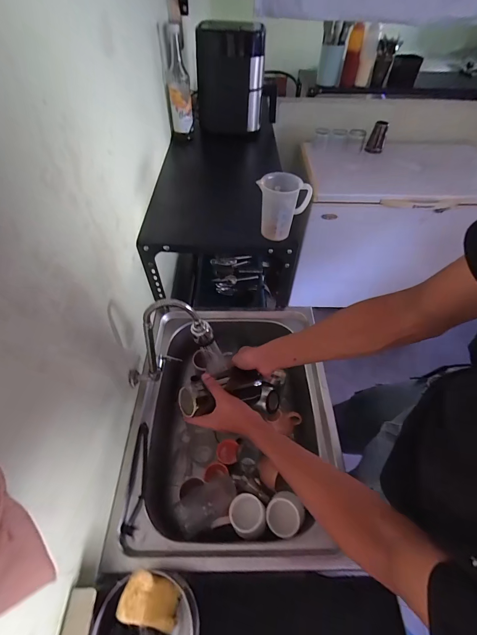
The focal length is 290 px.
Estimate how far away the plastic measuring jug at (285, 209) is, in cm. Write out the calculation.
Edge pixels: (280, 171), (280, 241)
Real size ~ 16.7 cm
Apparent size = 241 - 171 = 70 px
Depth = focal length * real size / apparent size = 290 * 16.7 / 70 = 69.2 cm
